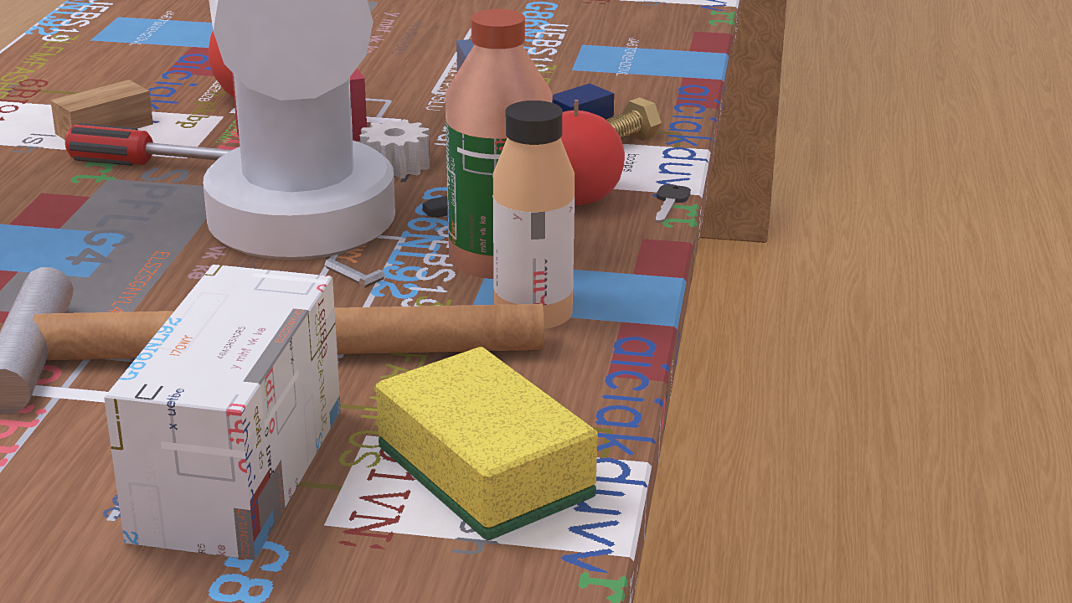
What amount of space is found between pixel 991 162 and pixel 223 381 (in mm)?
2573

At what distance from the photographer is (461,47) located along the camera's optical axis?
1.170 metres

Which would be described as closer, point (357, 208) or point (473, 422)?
point (473, 422)

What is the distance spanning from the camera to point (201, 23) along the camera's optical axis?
136.0cm

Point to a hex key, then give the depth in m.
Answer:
(354,274), 0.958 m

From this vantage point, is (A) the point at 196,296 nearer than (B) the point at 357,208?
Yes

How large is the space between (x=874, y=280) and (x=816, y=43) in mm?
1128

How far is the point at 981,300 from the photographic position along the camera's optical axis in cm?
259.9

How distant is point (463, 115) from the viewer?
0.923 metres

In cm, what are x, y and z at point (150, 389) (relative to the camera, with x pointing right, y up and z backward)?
(-16.4, -3.7, -70.6)

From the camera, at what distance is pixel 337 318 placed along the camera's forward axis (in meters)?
0.872

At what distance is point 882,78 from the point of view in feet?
11.343

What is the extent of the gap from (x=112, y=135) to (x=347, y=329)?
0.313m

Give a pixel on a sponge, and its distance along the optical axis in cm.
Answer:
[487, 441], 74.6 cm

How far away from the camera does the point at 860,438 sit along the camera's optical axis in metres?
2.250

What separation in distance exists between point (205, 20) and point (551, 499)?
74.6 centimetres

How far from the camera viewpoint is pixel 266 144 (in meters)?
0.974

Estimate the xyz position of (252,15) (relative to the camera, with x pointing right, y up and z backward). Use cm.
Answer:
(-15.6, 15.7, -91.6)
